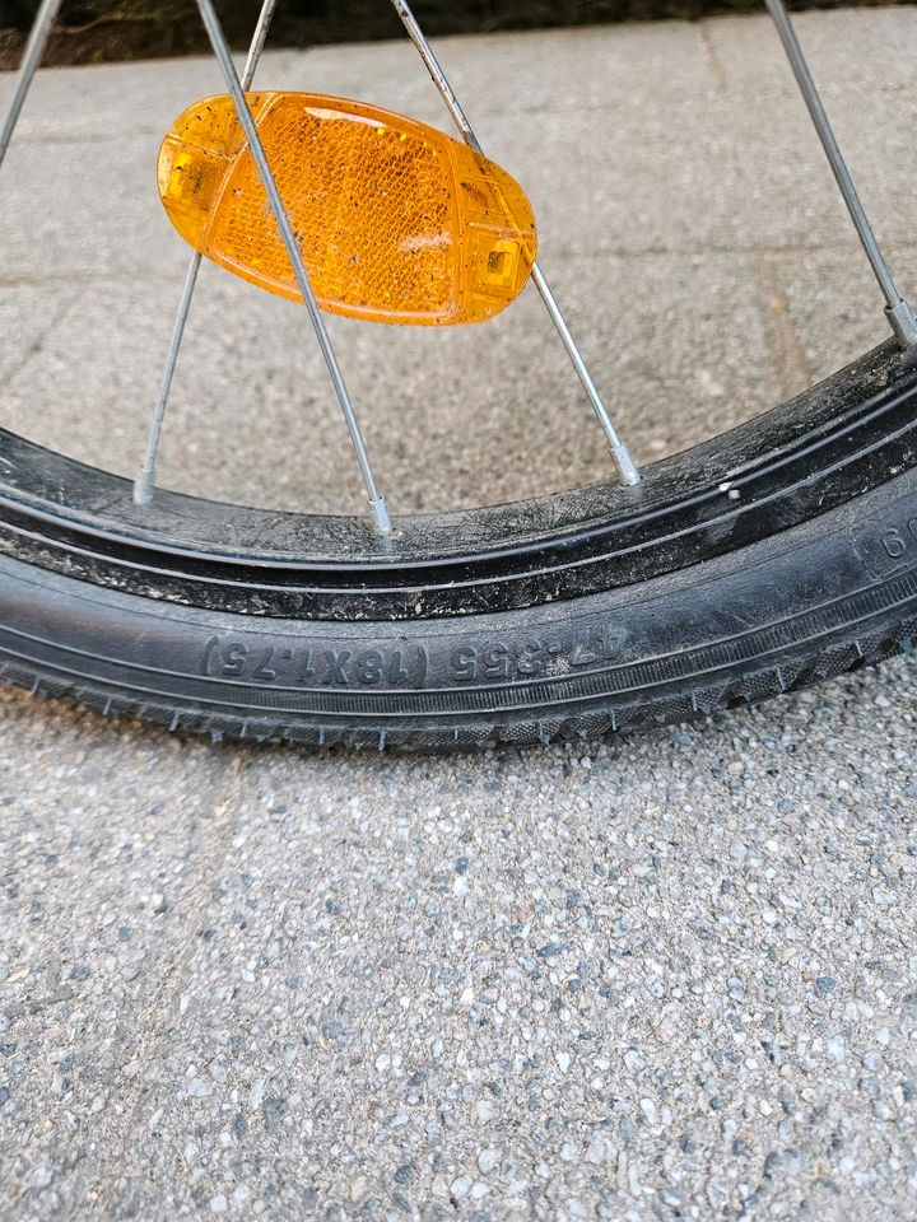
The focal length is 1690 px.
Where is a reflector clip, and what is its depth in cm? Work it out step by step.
Position in the image: (352, 208)
Edge pixels: (161, 154), (533, 261)
Span in the image = √((533 - 161)² + (261 - 154)²) = 387 px
Physical span ≈ 8.8 cm
Depth = focal length · physical span / span in the image = 1690 · 8.8 / 387 = 38.4 cm
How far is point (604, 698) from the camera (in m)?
0.381
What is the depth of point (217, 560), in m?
0.397
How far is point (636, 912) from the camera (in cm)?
37.0
